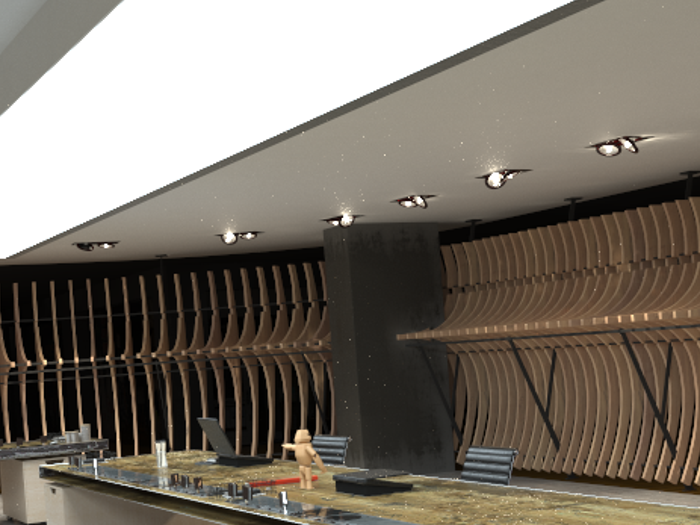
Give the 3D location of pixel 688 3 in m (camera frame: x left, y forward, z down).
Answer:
(-1.41, 5.59, -1.08)

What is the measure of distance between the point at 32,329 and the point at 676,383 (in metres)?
22.2

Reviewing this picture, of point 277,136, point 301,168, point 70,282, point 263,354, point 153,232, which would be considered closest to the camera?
point 277,136

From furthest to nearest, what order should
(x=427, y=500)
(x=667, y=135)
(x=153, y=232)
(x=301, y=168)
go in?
(x=153, y=232)
(x=301, y=168)
(x=667, y=135)
(x=427, y=500)

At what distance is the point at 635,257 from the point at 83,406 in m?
16.7

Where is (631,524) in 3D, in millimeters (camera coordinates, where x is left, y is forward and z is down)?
(-993, 4629, 924)

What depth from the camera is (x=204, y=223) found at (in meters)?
13.5

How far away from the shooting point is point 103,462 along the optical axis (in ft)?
31.9

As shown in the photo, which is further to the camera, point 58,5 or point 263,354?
point 263,354

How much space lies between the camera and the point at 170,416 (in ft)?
55.2

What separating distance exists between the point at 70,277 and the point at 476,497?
17300mm

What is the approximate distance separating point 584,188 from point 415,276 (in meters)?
2.88

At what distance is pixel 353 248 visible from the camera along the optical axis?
47.6 ft

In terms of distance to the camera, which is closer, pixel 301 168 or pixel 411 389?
pixel 301 168

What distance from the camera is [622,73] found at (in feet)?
23.0

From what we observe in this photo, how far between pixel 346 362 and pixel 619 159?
5.01 metres

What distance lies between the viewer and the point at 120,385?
2476 centimetres

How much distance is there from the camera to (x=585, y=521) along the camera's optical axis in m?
4.80

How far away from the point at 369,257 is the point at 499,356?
1784mm

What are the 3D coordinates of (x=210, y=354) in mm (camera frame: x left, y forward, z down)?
(1683, 16517, 1132)

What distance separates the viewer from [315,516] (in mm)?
5570

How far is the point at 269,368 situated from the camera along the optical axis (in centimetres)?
1667

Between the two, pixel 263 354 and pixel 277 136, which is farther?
pixel 263 354
